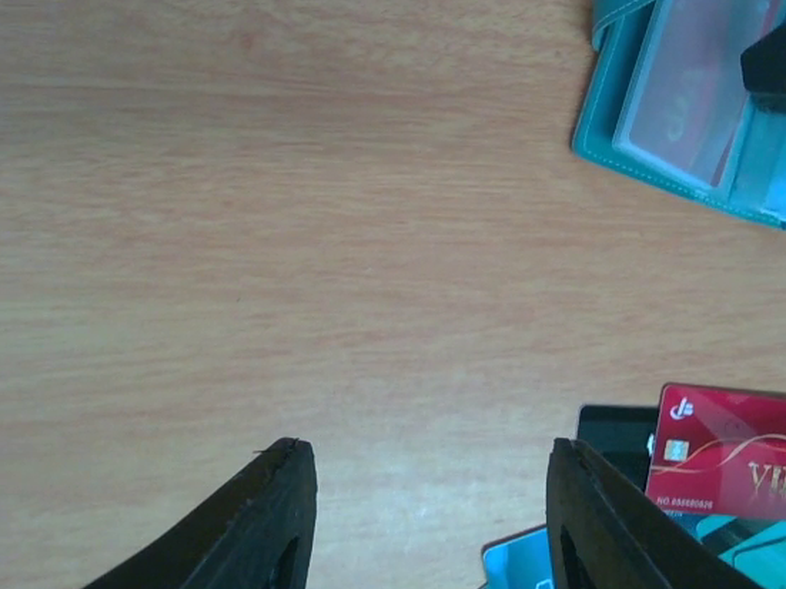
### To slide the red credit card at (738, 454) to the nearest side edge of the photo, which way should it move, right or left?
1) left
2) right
2) right

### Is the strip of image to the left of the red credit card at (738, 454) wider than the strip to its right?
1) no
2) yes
2) yes

